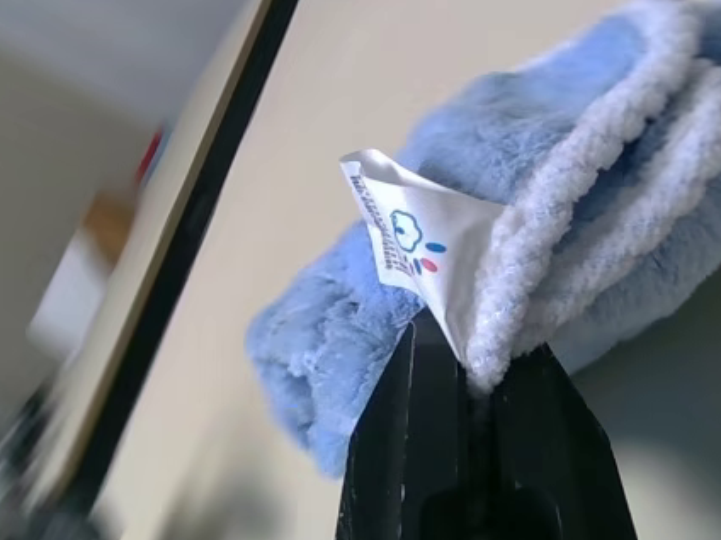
Operator: Pick the nearer of the spot at pixel <218, 418> and the spot at pixel <5, 199>.
a: the spot at pixel <218, 418> b: the spot at pixel <5, 199>
Robot: a: the spot at pixel <218, 418>
Operator: What's the z-distance of the spot at pixel <403, 452> from the camera?
a: 4.1 cm b: 8.2 cm
Robot: b: 8.2 cm
Operator: dist the spot at pixel <153, 539> to the spot at pixel <403, 452>?
a: 41.6 cm b: 12.9 cm c: 23.1 cm
Robot: a: 41.6 cm
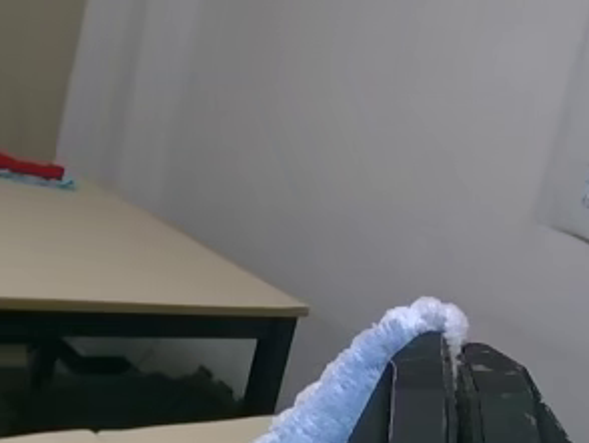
Operator: Pick the nearer of the spot at pixel <279, 183> and the spot at pixel <83, 17>.
a: the spot at pixel <279, 183> b: the spot at pixel <83, 17>
Robot: a: the spot at pixel <279, 183>
Operator: What's the z-distance of the spot at pixel <25, 105> from the camera?
a: 247.4 cm b: 398.7 cm
Robot: a: 247.4 cm
Operator: dist the spot at pixel <25, 105> to the spot at pixel <195, 35>?
a: 20.0 cm b: 33.3 cm c: 55.6 cm
Robot: c: 55.6 cm
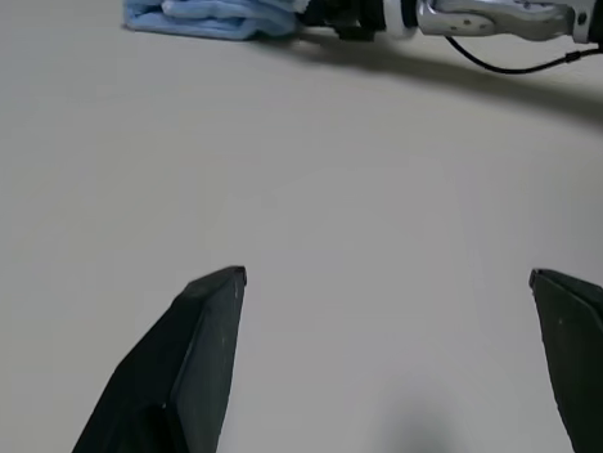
Operator: Pick the nearer of the spot at pixel <343, 10> and the spot at pixel <63, 381>.
a: the spot at pixel <343, 10> b: the spot at pixel <63, 381>
Robot: b: the spot at pixel <63, 381>
Operator: What's the z-distance of the spot at pixel <437, 19> from the camera?
a: 36.4 cm b: 23.4 cm
Robot: a: 36.4 cm
Operator: dist the spot at pixel <343, 10> to the spot at pixel <504, 348>?
a: 117.7 cm b: 29.4 cm c: 58.8 cm d: 14.7 cm
Robot: b: 29.4 cm
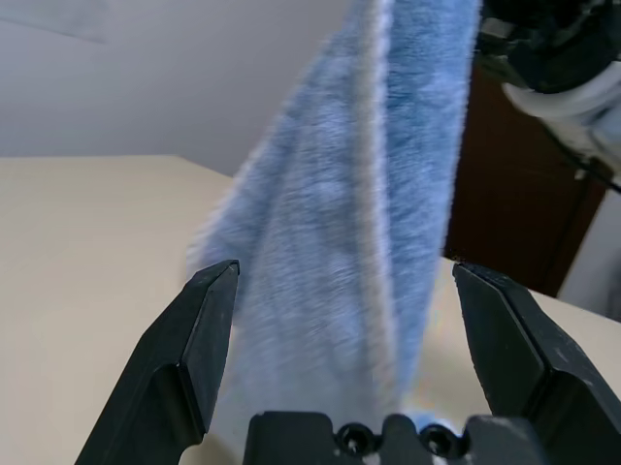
Operator: Pick the nearer of the spot at pixel <178, 331> and the spot at pixel <22, 422>.
a: the spot at pixel <22, 422> b: the spot at pixel <178, 331>
Robot: b: the spot at pixel <178, 331>
Operator: What's the z-distance of the spot at pixel <568, 404> from the camera?
a: 13.1 cm b: 7.4 cm
Robot: b: 7.4 cm
Operator: dist the spot at pixel <523, 326> to the spot at pixel <544, 431> (centimeters)?
Robot: 2.1 cm.
